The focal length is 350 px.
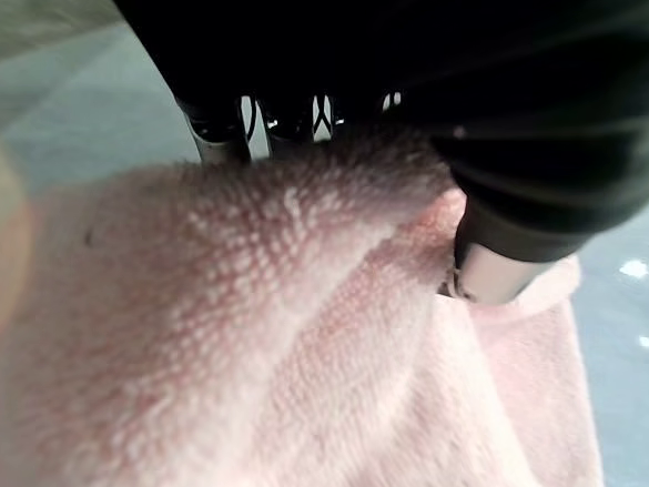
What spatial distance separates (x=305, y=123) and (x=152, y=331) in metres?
0.08

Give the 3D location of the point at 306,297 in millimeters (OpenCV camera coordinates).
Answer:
(-6, 18, 112)

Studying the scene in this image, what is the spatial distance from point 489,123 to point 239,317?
7.8 cm

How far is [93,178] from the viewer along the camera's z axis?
0.940ft

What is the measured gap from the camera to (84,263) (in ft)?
0.40

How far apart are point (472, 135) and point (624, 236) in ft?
1.15

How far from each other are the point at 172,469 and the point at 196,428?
1.3 centimetres

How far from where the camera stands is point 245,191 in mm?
108

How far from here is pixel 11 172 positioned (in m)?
0.29

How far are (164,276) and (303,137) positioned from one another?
0.06 m

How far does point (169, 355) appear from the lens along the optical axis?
3.69 inches

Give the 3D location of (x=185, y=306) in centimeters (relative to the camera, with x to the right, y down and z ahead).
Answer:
(-3.9, 1.8, 9.9)

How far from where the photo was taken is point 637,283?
317 mm

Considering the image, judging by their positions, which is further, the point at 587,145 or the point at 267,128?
the point at 267,128

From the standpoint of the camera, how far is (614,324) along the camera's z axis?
1.037ft

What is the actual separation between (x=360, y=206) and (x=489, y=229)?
3.8 centimetres

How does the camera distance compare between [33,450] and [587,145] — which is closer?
[587,145]

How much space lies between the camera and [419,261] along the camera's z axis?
125 mm

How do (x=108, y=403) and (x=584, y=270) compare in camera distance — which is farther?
(x=584, y=270)

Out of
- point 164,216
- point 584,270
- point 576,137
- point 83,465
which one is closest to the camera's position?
point 576,137

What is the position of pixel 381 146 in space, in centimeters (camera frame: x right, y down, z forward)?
(1.6, -2.8, 10.3)

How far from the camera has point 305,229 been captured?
0.343 feet

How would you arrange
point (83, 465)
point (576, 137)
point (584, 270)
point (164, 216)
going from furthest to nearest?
1. point (584, 270)
2. point (164, 216)
3. point (83, 465)
4. point (576, 137)
